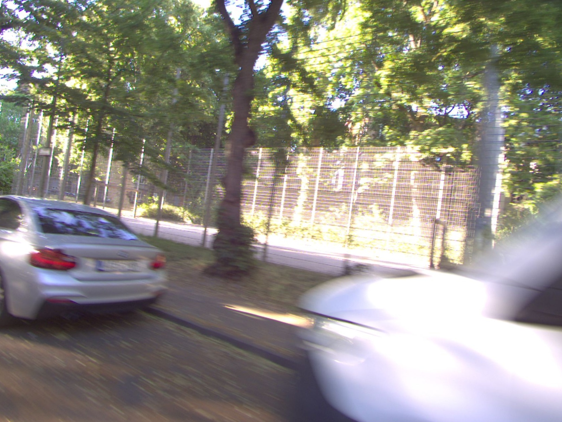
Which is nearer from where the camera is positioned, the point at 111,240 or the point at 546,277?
the point at 546,277

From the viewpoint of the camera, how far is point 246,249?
7474 mm

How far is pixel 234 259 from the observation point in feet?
23.0

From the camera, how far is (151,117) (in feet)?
38.6

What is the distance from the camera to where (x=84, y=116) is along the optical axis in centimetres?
1065

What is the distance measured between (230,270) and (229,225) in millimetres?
906

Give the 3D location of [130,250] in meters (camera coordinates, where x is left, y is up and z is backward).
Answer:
(1.76, -0.45, -4.05)

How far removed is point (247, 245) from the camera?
7729 mm

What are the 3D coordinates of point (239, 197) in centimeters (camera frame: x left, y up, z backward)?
(87, 28, -733)

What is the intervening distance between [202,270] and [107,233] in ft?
11.5

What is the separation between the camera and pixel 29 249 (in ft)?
11.7

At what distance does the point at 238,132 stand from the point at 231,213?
64.1 inches

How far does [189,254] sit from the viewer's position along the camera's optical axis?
32.1 feet

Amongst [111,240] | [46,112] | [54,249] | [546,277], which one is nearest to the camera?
[546,277]

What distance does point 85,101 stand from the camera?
9648mm

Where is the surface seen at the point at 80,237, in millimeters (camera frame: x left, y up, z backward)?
(2308, -299, -4017)

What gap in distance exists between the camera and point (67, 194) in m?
17.0

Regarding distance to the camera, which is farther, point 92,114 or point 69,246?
point 92,114

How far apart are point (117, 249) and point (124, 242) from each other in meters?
0.40

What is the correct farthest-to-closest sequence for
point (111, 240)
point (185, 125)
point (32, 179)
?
1. point (32, 179)
2. point (185, 125)
3. point (111, 240)

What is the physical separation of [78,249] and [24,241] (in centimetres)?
60

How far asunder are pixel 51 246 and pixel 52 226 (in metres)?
0.53

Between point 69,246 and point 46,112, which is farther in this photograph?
point 46,112
